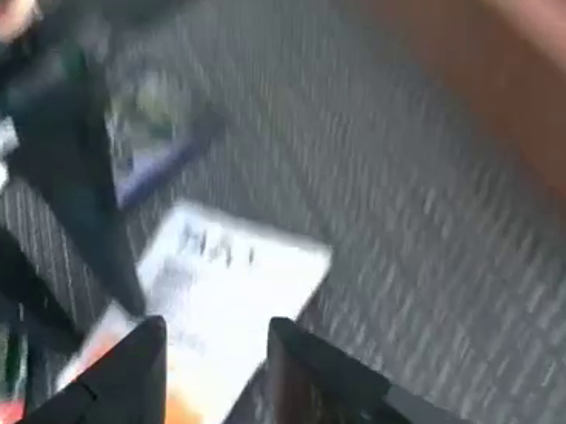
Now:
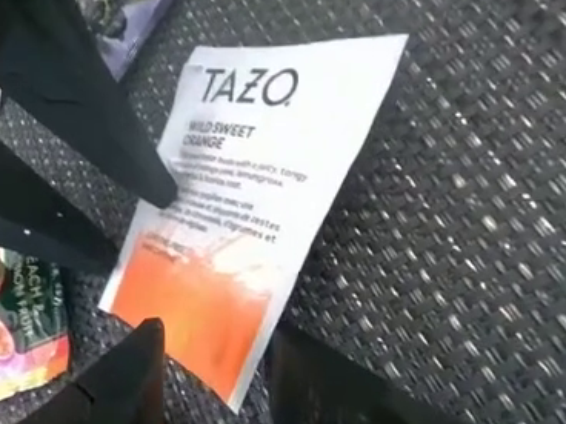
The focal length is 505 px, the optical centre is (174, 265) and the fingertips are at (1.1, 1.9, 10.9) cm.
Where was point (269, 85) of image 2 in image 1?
[232, 253]
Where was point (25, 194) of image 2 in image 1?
[17, 275]
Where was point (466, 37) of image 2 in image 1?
[365, 269]
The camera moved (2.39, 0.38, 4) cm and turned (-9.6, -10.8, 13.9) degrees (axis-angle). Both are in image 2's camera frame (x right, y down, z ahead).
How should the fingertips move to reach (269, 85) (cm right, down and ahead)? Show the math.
Same point in image 1: (232, 253)
Lens distortion: small
Corrected for the turn = (232, 253) rotated by (9.6, 10.8, -13.9) degrees = (318, 139)
Shift in y = 139 - 85 = 54 px
Pixels from centre = 139 - 265 = -126 px
Depth = (focal length × move down - pixels from centre × move ahead) / shift = (505 × 0.38 - (-126) × 4) / 54 = (191.9 - (-504)) / 54 = 695.9 / 54 = 12.9 cm
Right of the camera = (x - centre x) × depth / focal length = (269 - 174) × 12.9 / 505 = 2.4 cm
Down from the camera = (y - centre y) × depth / focal length = (85 - 265) × 12.9 / 505 = -4.6 cm
Offset = (right, down, depth) - fingertips = (2.4, -4.6, 12.9) - (1.1, 1.9, 10.9) = (1.3, -6.5, 2.0) cm
Would the fingertips close on that exact spot? no
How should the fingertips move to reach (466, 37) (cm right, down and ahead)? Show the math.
Same point in image 1: (365, 269)
Lens distortion: small
Corrected for the turn = (365, 269) rotated by (9.6, 10.8, -13.9) degrees = (472, 116)
Shift in y = 116 - 37 = 79 px
Pixels from centre = 116 - 265 = -149 px
Depth = (focal length × move down - pixels from centre × move ahead) / shift = (505 × 0.38 - (-149) × 4) / 79 = (191.9 - (-596)) / 79 = 787.9 / 79 = 10.0 cm
Right of the camera ≈ 5.9 cm
Down from the camera ≈ -4.6 cm
Offset = (right, down, depth) - fingertips = (5.9, -4.6, 10.0) - (1.1, 1.9, 10.9) = (4.8, -6.5, -0.9) cm
Would the fingertips close on that exact spot? no
